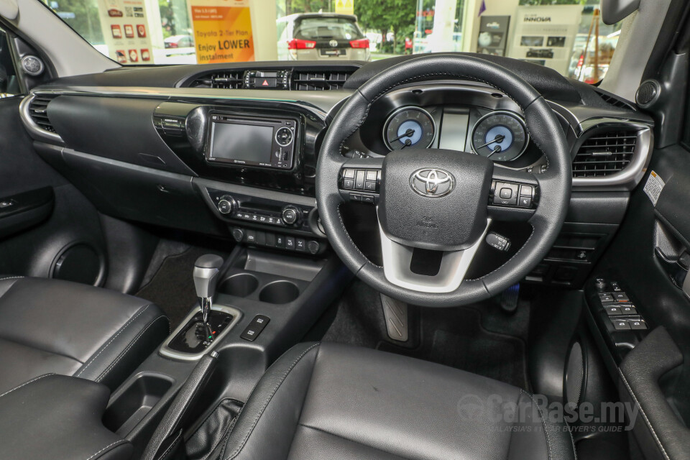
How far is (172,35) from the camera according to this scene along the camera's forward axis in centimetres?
397

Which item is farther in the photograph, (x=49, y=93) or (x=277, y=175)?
(x=49, y=93)

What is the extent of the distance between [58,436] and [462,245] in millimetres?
791

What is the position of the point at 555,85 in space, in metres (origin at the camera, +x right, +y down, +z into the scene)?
(0.55, -0.38, 1.15)

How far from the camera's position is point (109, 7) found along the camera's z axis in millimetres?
3215

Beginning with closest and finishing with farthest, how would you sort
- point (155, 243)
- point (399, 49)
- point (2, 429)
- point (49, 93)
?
1. point (2, 429)
2. point (49, 93)
3. point (155, 243)
4. point (399, 49)

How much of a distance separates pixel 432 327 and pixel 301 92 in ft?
3.56

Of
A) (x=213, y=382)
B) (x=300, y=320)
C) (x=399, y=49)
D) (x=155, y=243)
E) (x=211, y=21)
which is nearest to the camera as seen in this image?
(x=213, y=382)

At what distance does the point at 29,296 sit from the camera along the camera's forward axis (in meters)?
1.31

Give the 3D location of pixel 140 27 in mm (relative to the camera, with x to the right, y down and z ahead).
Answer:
(-1641, -1624, 3561)

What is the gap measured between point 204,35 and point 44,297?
12.4 feet

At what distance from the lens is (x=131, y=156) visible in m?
1.61

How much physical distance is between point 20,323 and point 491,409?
1.24 meters

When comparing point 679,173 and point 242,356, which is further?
point 242,356

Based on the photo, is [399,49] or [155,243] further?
[399,49]

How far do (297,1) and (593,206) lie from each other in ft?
17.3

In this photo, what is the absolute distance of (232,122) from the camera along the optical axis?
4.34ft

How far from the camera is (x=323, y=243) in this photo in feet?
5.01

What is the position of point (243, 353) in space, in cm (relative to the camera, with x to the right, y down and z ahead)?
(-30, 37, 132)

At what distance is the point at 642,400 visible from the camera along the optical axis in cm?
88

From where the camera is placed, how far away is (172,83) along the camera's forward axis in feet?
5.15

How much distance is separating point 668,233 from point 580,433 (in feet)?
1.96

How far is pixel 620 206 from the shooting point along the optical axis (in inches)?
47.6
